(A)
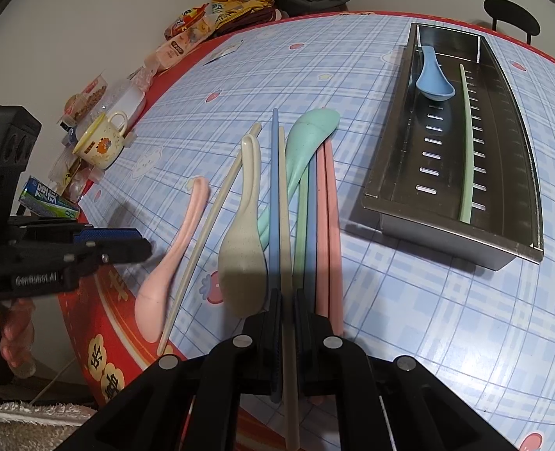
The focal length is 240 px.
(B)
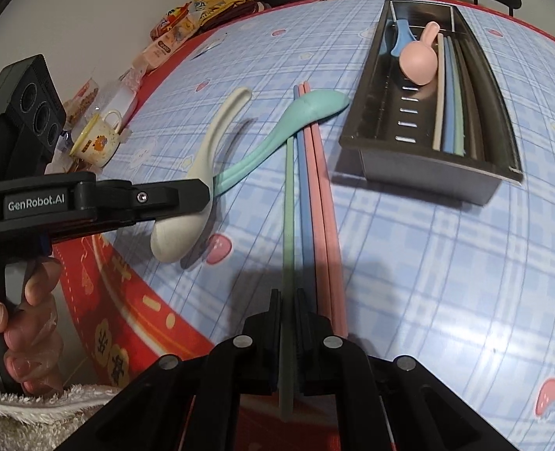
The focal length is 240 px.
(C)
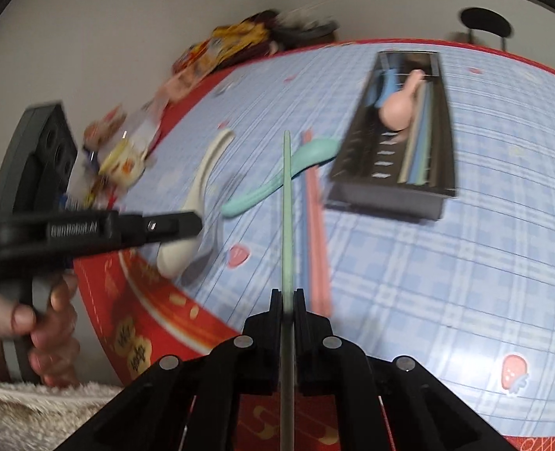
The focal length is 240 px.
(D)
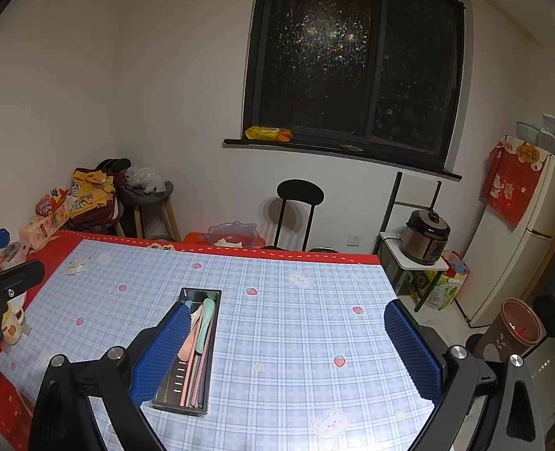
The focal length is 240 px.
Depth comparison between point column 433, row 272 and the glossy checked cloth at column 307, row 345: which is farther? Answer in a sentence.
Of the two, point column 433, row 272 and the glossy checked cloth at column 307, row 345, the farther is point column 433, row 272.
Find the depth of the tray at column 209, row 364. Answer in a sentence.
The distance from the camera to the tray at column 209, row 364 is 13.8 inches.
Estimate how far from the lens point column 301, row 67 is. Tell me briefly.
The scene depth at point column 301, row 67 is 45.3 inches.
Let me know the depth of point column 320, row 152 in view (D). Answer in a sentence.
The depth of point column 320, row 152 in view (D) is 50.6 inches.
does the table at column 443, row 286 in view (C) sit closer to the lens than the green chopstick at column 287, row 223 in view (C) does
Yes.
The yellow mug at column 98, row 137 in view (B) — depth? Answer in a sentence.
The yellow mug at column 98, row 137 in view (B) has a depth from the camera of 13.4 inches.
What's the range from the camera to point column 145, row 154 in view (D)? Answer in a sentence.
In camera coordinates, point column 145, row 154 in view (D) has a depth of 49.8 inches.
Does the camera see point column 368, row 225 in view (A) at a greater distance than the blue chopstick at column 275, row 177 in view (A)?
No.
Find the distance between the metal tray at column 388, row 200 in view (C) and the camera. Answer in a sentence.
The estimated depth of the metal tray at column 388, row 200 in view (C) from the camera is 6.6 inches.
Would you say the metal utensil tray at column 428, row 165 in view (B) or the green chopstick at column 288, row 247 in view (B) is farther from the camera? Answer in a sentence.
Between the metal utensil tray at column 428, row 165 in view (B) and the green chopstick at column 288, row 247 in view (B), the greater distance from the camera belongs to the green chopstick.
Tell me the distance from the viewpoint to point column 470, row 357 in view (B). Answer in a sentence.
Measured from the camera, point column 470, row 357 in view (B) is 3.0 inches away.
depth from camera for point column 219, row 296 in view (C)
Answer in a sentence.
The camera is separated from point column 219, row 296 in view (C) by 8.3 inches.
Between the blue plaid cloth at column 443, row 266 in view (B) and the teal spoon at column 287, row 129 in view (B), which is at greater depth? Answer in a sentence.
From the camera's viewpoint, the farther of the blue plaid cloth at column 443, row 266 in view (B) and the teal spoon at column 287, row 129 in view (B) is the teal spoon.
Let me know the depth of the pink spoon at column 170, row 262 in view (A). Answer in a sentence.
The distance from the camera to the pink spoon at column 170, row 262 in view (A) is 7.1 inches.
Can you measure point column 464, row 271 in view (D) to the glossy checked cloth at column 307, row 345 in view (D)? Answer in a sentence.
distance from point column 464, row 271 in view (D) to the glossy checked cloth at column 307, row 345 in view (D) is roughly 63.8 inches
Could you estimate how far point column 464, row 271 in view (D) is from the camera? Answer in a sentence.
The estimated depth of point column 464, row 271 in view (D) from the camera is 54.0 inches.
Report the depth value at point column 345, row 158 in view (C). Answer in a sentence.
Seen from the camera, point column 345, row 158 in view (C) lies at a depth of 7.2 inches.
